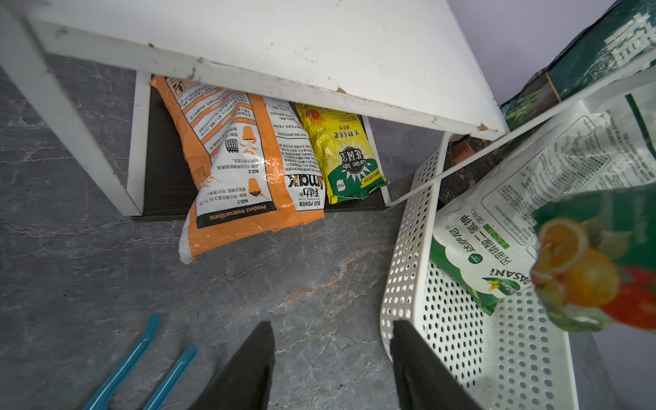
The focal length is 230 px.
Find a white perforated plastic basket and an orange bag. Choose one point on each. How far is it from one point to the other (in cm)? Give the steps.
White perforated plastic basket: pixel (504, 353), depth ≈ 31.9 cm
Orange bag: pixel (249, 154), depth ≈ 19.2 cm
Difference in the image plane ≈ 38.6 cm
Depth difference = 31.9 - 19.2 = 12.7 cm
Distance = √(difference in the image plane² + depth difference²) = √(38.6² + 12.7²) = 40.6 cm
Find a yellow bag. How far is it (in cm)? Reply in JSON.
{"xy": [338, 137], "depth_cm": 29.0}
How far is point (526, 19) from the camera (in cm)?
49.1
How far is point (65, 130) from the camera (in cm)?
9.9
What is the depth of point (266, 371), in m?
0.083
